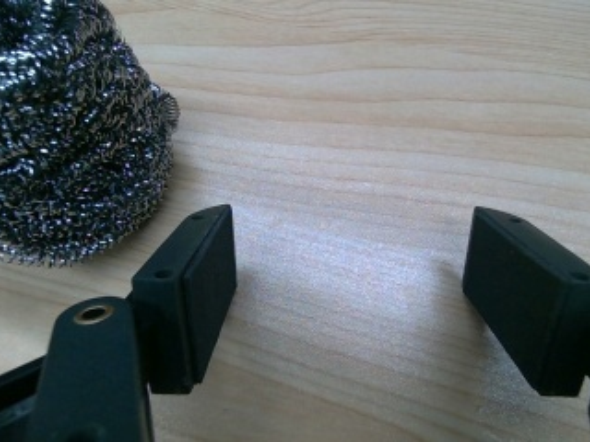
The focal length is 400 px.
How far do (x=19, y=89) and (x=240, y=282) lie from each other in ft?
0.21

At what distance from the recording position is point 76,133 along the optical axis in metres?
0.08

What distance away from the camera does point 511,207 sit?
0.12m

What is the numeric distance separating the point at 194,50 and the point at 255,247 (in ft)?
0.28

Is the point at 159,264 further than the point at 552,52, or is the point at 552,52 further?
the point at 552,52

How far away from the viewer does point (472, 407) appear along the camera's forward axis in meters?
0.09

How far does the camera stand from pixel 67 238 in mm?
94

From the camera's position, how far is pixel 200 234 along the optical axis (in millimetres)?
79

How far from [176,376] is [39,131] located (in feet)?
0.17

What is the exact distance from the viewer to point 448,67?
145 mm

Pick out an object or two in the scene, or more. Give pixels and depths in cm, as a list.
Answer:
- steel scourer (39, 129): 7.7 cm

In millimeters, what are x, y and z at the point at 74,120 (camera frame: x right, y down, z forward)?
(-43, -20, 81)

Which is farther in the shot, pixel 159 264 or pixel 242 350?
pixel 242 350

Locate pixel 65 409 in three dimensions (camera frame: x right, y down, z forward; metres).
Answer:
(-0.026, 0.022, 0.047)

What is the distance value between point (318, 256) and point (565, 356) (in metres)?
0.06

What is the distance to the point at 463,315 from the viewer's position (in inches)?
3.97

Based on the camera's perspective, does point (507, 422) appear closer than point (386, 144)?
Yes

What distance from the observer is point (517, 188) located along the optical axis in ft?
0.39
